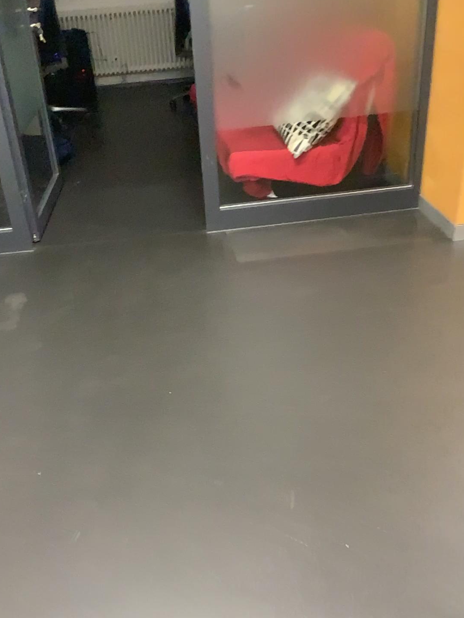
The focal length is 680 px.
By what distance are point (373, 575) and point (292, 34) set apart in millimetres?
2477

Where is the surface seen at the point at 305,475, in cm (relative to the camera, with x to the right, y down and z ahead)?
(21, 48, 197)

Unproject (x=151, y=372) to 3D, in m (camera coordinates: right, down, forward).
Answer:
(-0.29, 0.23, 2.47)

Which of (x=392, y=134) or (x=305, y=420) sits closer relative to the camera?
(x=305, y=420)

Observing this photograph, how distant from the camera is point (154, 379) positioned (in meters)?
2.43

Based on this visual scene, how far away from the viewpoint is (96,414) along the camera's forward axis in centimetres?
227

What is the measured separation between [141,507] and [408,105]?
8.35ft

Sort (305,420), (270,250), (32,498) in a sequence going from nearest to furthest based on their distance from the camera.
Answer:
(32,498) → (305,420) → (270,250)

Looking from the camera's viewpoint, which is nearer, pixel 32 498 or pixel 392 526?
pixel 392 526

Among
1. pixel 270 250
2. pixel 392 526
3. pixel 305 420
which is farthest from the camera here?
pixel 270 250

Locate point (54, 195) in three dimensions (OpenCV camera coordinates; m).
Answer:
(-1.07, -0.69, 4.14)

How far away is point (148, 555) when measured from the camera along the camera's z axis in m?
1.74

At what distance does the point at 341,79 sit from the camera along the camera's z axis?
11.0 feet

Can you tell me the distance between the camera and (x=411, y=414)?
85.8 inches

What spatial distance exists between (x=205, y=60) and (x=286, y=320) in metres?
1.32

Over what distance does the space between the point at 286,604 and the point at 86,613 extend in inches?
18.6

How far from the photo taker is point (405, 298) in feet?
9.31

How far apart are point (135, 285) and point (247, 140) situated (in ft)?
3.31

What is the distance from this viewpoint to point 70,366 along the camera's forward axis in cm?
253

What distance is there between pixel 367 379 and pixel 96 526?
41.2 inches

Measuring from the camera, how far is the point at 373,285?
2.96 metres

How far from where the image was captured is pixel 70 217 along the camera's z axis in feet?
12.5

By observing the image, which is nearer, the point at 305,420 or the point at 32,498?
the point at 32,498
